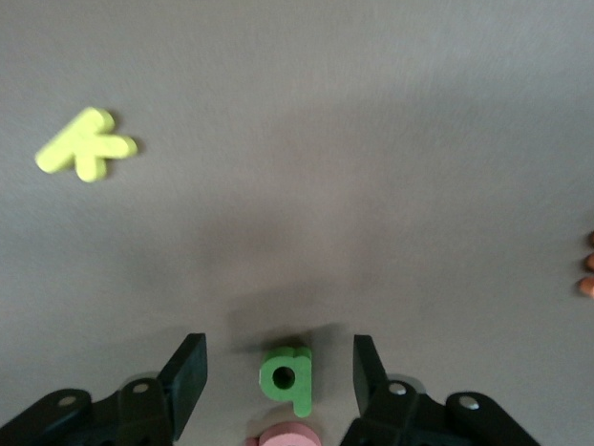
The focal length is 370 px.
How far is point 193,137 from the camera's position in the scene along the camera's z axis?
5.94 inches

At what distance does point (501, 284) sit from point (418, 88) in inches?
3.72

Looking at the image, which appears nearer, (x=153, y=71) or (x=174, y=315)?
(x=153, y=71)

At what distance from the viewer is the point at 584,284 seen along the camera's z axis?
0.16m

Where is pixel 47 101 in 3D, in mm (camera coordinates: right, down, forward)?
(-100, -48, 148)

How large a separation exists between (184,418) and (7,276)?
105 millimetres

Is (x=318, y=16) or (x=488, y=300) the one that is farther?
(x=488, y=300)

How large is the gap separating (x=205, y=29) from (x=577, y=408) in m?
0.24

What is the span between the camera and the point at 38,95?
14.7 centimetres

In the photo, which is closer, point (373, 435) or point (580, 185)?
point (373, 435)

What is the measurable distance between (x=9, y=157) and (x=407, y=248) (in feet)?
0.56

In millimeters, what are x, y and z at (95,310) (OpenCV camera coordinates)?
(-91, 40, 167)

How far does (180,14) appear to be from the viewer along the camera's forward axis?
141 millimetres

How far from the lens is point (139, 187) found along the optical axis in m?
0.15

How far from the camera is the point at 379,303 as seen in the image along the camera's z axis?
167 mm

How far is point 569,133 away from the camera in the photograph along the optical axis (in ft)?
0.50

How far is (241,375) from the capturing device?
0.17 meters

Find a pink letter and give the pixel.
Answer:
[285, 438]
